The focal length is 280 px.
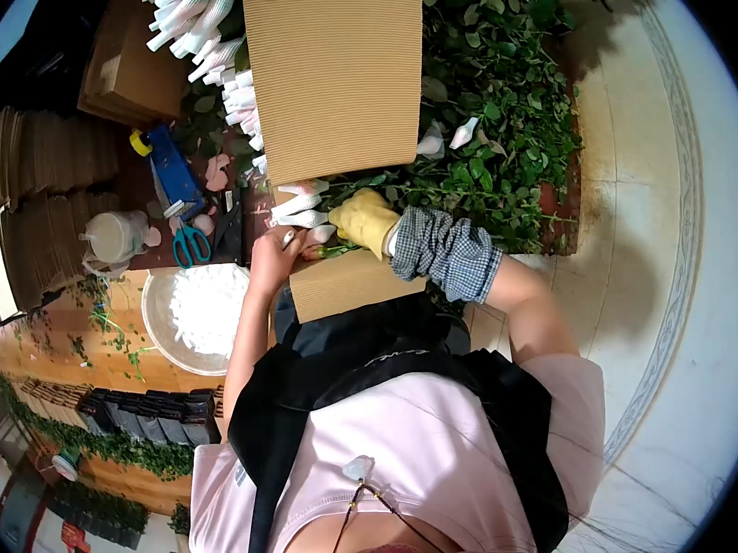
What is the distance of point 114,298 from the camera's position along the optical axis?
1166mm

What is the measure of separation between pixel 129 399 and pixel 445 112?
2.126 m

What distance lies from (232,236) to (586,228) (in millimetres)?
1100

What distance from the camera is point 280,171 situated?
0.344 metres

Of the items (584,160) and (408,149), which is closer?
(408,149)

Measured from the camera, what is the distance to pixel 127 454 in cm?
125.0

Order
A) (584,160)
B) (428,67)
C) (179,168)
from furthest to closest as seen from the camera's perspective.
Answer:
1. (584,160)
2. (179,168)
3. (428,67)

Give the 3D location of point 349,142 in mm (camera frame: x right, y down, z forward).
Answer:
(-24, -179, 347)

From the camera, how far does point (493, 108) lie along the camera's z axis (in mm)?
424

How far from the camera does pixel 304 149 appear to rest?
333 mm

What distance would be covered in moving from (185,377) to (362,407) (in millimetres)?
1731

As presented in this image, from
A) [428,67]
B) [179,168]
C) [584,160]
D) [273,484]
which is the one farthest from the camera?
[584,160]

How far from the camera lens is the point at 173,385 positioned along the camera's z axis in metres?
1.415

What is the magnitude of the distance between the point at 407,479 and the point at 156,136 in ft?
2.143

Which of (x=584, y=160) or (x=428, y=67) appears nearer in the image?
(x=428, y=67)

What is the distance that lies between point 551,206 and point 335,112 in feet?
2.469

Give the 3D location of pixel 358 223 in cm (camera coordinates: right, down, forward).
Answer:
(-1.5, -7.9, 41.7)

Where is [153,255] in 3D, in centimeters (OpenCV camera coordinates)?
(-45.7, -4.4, 47.6)

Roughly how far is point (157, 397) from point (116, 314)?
59.5cm

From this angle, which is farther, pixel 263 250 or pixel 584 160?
pixel 584 160

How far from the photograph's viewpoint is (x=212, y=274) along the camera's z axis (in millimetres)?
1099

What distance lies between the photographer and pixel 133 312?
123.8 centimetres

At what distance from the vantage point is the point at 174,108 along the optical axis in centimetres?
38.9
